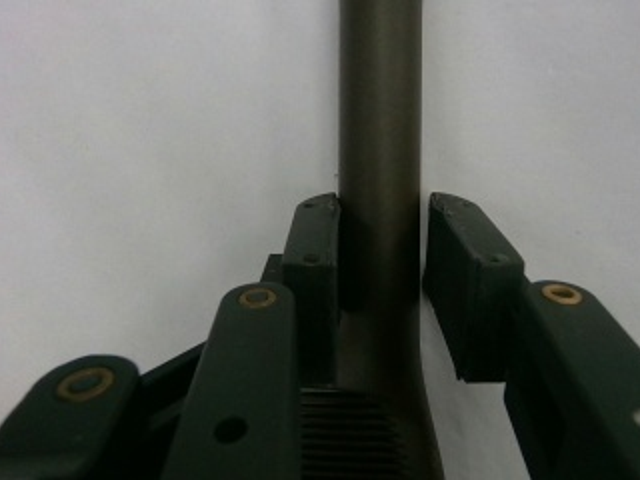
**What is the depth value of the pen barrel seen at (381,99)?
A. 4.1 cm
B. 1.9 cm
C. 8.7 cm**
C.

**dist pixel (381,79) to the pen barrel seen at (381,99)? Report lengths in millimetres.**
4 mm

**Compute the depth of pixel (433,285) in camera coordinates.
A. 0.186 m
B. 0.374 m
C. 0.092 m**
C.

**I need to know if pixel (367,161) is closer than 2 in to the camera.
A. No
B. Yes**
A.

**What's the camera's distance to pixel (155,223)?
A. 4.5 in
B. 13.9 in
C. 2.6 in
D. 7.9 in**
A.

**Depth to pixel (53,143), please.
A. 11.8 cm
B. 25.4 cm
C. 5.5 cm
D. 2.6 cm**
A.

